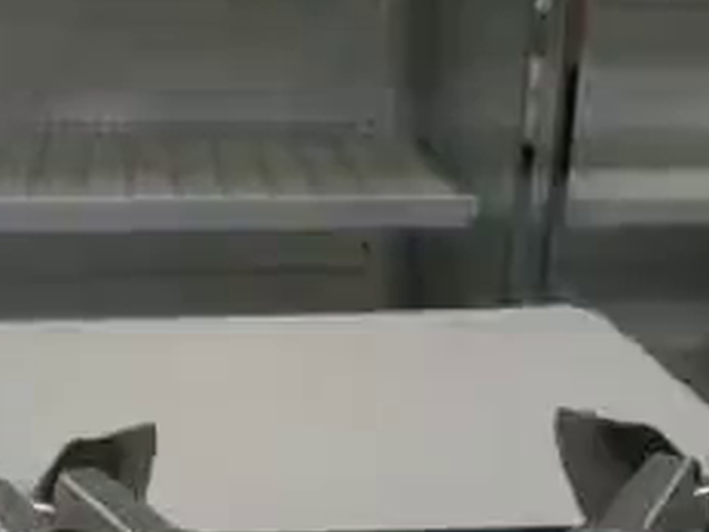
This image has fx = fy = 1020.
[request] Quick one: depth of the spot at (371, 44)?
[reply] About 154.8 cm
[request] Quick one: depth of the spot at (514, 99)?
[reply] About 116.0 cm
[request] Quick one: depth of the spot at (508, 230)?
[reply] About 119.7 cm
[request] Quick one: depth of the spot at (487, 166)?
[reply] About 125.6 cm
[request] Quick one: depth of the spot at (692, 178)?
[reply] About 143.5 cm
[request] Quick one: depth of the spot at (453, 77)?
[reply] About 137.9 cm
